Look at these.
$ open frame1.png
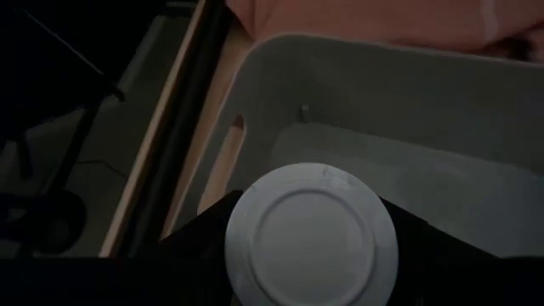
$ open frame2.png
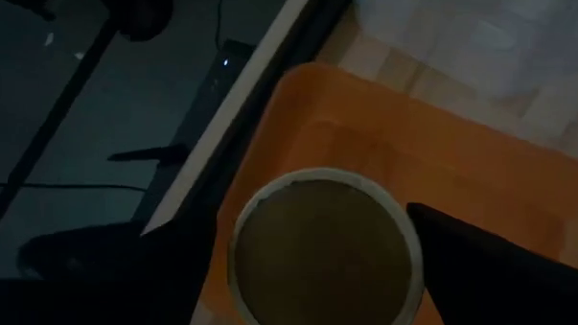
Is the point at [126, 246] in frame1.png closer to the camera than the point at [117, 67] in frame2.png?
Yep.
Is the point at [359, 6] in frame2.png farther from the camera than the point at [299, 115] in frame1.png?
Yep.
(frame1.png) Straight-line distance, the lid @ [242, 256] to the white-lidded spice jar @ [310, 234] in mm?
17 mm.
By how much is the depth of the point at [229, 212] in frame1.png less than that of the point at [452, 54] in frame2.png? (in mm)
121 mm.
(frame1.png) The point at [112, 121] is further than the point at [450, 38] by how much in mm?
1084 mm.
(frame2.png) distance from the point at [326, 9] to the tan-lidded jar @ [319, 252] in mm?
168 mm.
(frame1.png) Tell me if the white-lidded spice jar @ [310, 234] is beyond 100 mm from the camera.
Nope.
